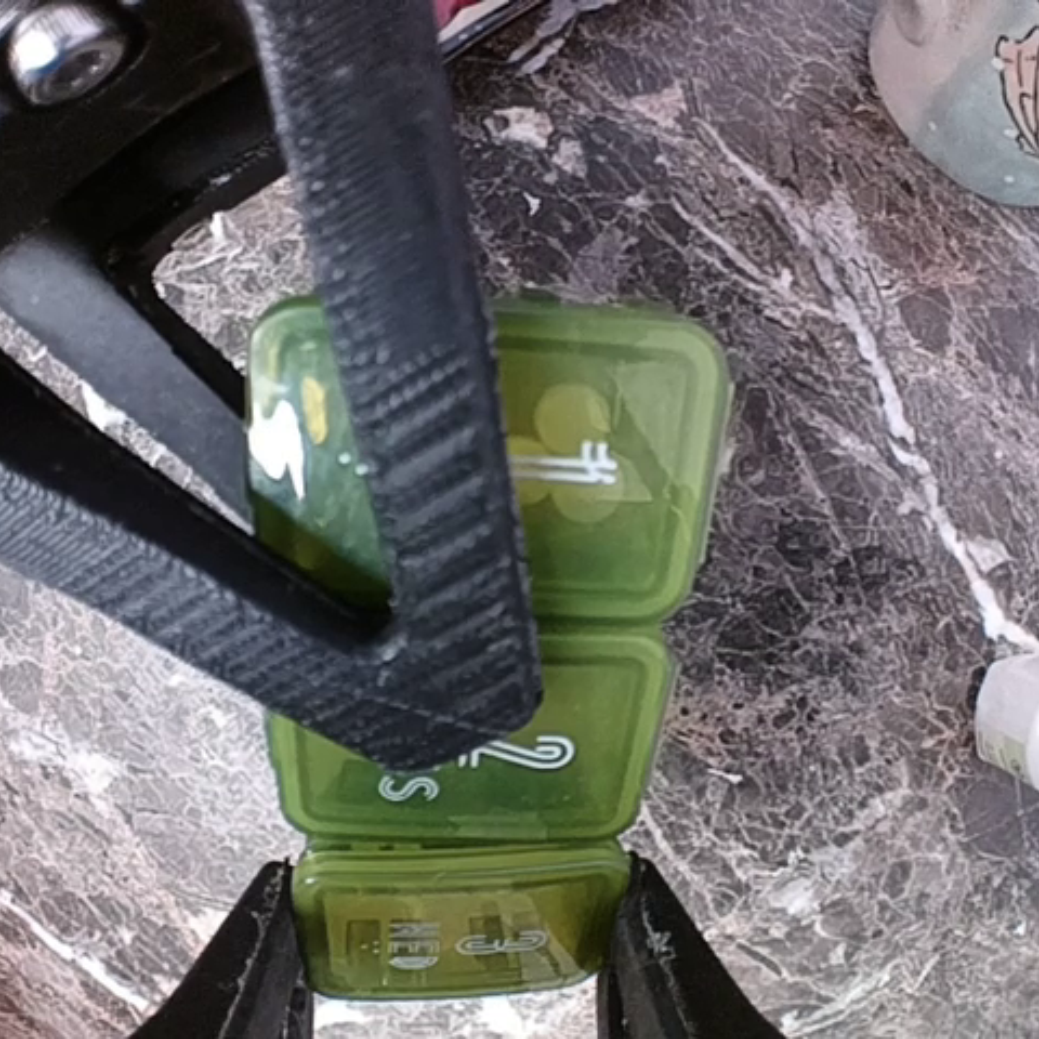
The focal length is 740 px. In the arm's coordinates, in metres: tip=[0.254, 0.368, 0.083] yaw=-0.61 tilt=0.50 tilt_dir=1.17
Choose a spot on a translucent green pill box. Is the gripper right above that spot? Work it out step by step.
Translucent green pill box: pixel (468, 921)
Where the gripper would land: (454, 897)
Gap right in the image ≈ 0.004 m
Gap up in the image ≈ 0.006 m (measured in the arm's xy plane; from this camera angle, the point appears below the landing spot)
Image right, in the arm's axes = (cos(yaw), sin(yaw)) = (cos(-0.61), sin(-0.61)) = (0.820, -0.573)
Image up, in the arm's axes = (-sin(yaw), cos(yaw)) = (0.573, 0.820)
Move = gap right × image right + gap up × image up = 0.004 × (0.820, -0.573) + 0.006 × (0.573, 0.820) = (0.007, 0.003) m
New position = tip + move = (0.254, 0.368) + (0.007, 0.003) = (0.261, 0.371) m
Length of the move = √(0.007² + 0.003²) = 0.008 m
Lined up (within 0.02 m)? 0.008 < 0.02, so yes
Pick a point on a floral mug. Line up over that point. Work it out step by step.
Floral mug: pixel (1022, 96)
Where the gripper would land: (454, 897)
Gap right in the image ≈ 0.120 m
Gap up in the image ≈ 0.141 m
Image right, in the arm's axes = (cos(yaw), sin(yaw)) = (cos(-0.61), sin(-0.61)) = (0.820, -0.573)
Image up, in the arm's axes = (-sin(yaw), cos(yaw)) = (0.573, 0.820)
Move = gap right × image right + gap up × image up = 0.120 × (0.820, -0.573) + 0.141 × (0.573, 0.820) = (0.179, 0.047) m
New position = tip + move = (0.254, 0.368) + (0.179, 0.047) = (0.433, 0.415) m
Length of the move = √(0.179² + 0.047²) = 0.185 m
Lined up already (within 0.02 m)? 0.185 ≥ 0.02, so no
